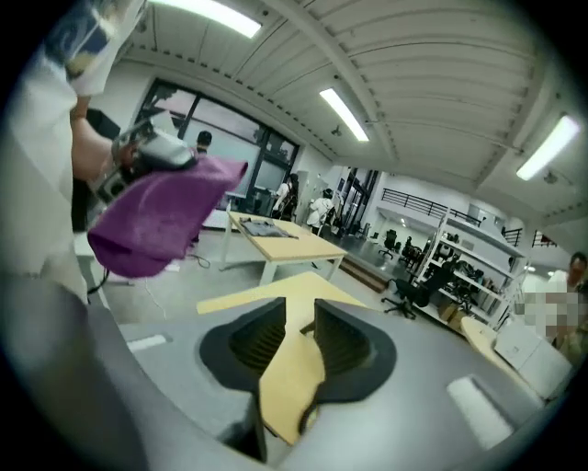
Q: How much is the distance from the point at column 327, row 137 to the point at column 209, row 236? (Unit: metres)
A: 3.13 meters
Q: Of the point at column 209, row 236 and the point at column 207, row 246, is the latter farther from the camera?
A: No
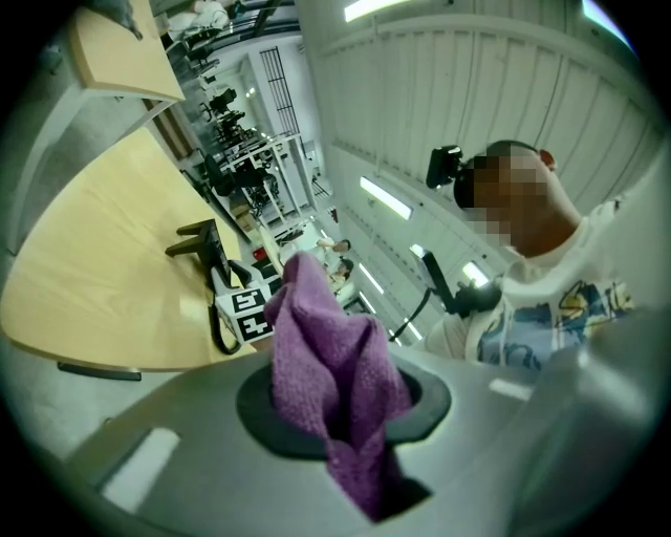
Q: How much is the distance from the point at column 376, row 234 to the point at column 190, row 249? (Unit: metres)
A: 3.56 meters
Q: Of the point at column 243, row 222 and the telephone @ column 206, row 246, is the latter farther from the camera?
A: No
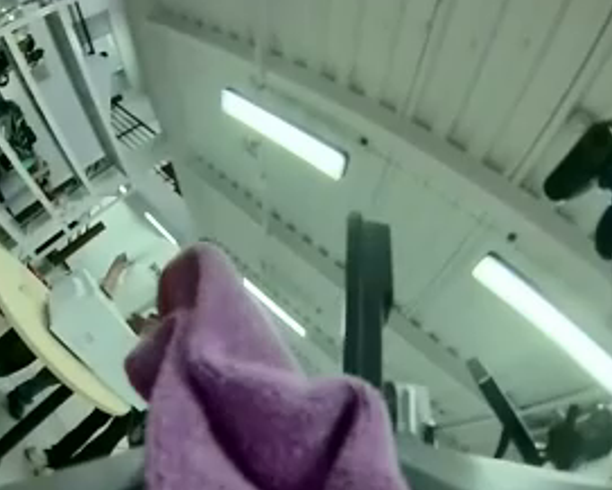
Q: How much is the distance from the point at column 502, row 193 to the point at column 265, row 57? (Unit: metres)
A: 1.64 meters
Q: Of the point at column 443, row 181 and the point at column 563, row 147, is the latter farther from the camera?
A: No
